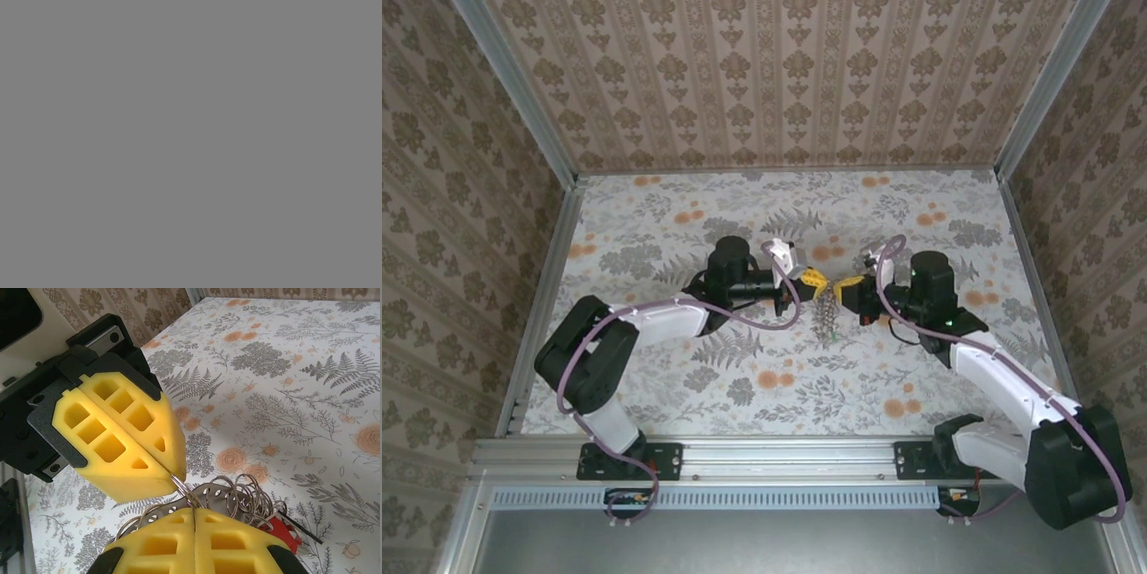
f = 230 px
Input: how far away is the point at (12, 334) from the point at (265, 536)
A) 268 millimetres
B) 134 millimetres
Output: B
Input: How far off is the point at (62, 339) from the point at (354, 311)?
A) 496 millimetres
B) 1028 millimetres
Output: A
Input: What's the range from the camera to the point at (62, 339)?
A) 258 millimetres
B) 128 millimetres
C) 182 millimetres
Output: B
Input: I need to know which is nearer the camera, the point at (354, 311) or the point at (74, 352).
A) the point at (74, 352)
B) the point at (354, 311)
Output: A
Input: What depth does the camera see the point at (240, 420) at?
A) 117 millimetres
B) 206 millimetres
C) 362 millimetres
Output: C
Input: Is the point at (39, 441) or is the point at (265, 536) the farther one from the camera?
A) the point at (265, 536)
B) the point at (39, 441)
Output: B
